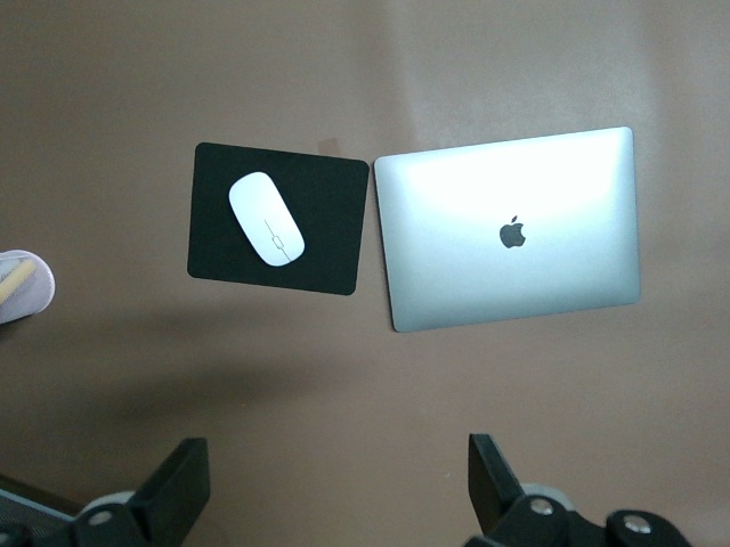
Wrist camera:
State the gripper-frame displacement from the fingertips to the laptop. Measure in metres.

right: 0.185, up: 0.090 and forward: 0.370

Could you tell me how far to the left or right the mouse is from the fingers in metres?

left: 0.111

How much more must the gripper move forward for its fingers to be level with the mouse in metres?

0.352

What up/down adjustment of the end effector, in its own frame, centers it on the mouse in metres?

up: 0.106

